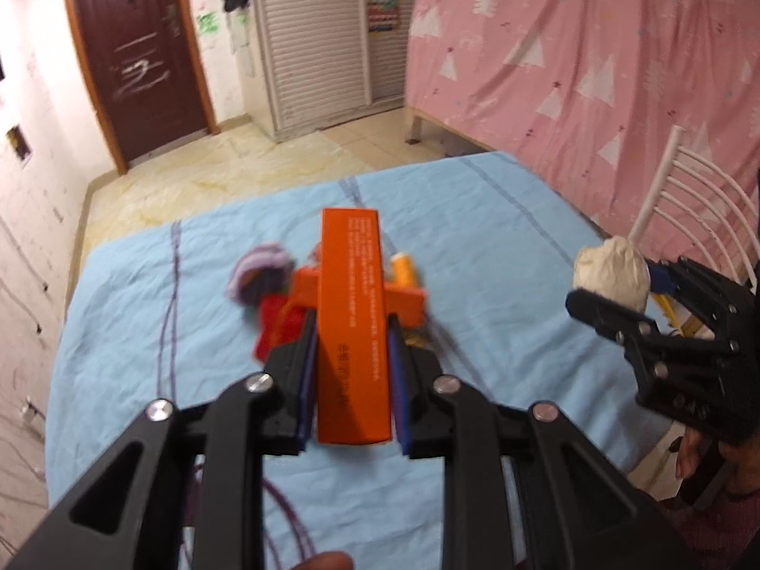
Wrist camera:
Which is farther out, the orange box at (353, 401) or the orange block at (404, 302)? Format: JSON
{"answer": "orange block"}
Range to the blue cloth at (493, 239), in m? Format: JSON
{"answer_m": 0.304}
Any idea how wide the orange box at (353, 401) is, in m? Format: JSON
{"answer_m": 0.023}
